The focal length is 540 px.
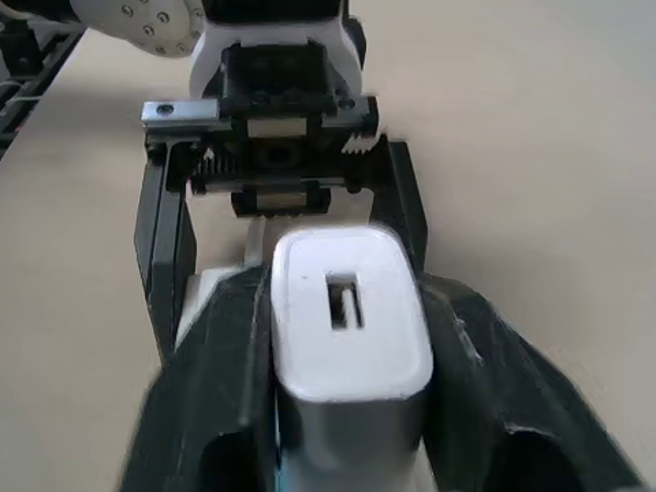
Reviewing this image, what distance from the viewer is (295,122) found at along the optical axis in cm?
16.0

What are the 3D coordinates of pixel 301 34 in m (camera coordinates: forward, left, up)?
(0.167, 0.008, 0.066)

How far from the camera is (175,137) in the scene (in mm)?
162

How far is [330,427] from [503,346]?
2.5cm

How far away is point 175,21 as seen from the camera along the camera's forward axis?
23.3cm

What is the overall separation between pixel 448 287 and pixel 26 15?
0.257m

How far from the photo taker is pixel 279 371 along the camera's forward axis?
0.070 m

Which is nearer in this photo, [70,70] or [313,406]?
[313,406]

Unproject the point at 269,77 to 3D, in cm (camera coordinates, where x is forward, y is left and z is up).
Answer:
(16.1, 1.8, 5.1)

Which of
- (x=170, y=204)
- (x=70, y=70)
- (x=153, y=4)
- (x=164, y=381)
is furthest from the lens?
(x=70, y=70)

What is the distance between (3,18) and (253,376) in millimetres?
264

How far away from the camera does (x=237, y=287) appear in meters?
0.083

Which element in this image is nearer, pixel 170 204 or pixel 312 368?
pixel 312 368

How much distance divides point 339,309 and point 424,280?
0.017 m

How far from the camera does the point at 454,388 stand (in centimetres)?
6.9

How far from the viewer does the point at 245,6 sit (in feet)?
0.492

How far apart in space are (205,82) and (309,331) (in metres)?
0.128

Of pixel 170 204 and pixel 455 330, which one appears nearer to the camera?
pixel 455 330

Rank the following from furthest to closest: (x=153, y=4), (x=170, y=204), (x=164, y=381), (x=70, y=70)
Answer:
(x=70, y=70) > (x=153, y=4) > (x=170, y=204) > (x=164, y=381)

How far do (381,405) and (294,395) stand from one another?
0.011 m

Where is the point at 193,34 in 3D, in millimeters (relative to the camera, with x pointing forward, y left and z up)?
(239, 61, 96)

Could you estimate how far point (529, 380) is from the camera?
0.065 metres

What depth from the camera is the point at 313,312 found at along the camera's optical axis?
77 mm
